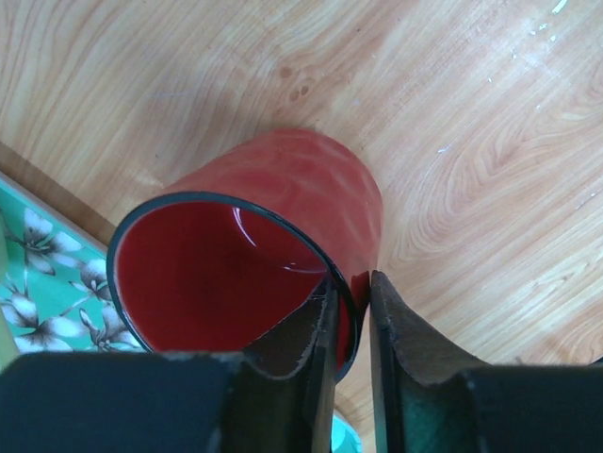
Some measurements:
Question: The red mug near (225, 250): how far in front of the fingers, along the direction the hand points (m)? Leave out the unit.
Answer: 0.029

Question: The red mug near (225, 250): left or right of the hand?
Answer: left

